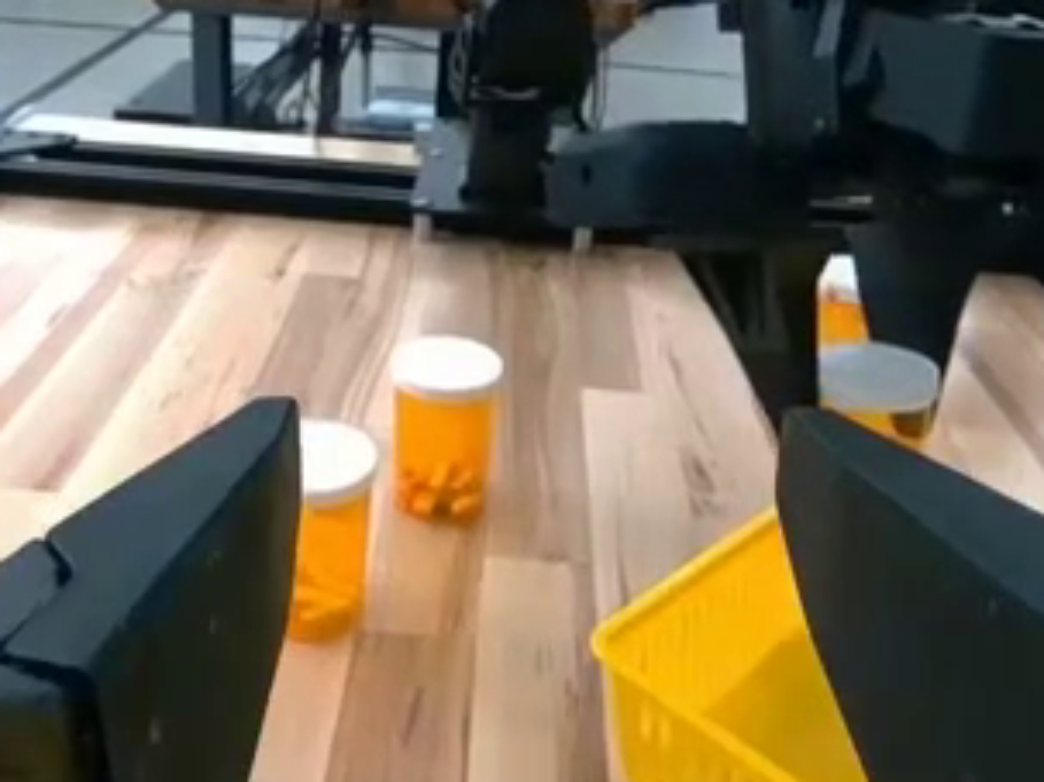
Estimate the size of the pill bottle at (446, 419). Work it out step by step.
Real size ≈ 7.4 cm
Opposite edges: (446, 339), (446, 518)
Apparent size = 518 - 339 = 179 px
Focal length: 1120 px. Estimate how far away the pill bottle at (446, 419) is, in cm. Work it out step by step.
Depth = focal length * real size / apparent size = 1120 * 7.4 / 179 = 46.3 cm
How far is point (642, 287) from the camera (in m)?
0.698
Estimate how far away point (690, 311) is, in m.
0.669
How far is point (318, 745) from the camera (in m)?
0.351
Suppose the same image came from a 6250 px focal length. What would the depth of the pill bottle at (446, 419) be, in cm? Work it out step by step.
Depth = focal length * real size / apparent size = 6250 * 7.4 / 179 = 258.4 cm
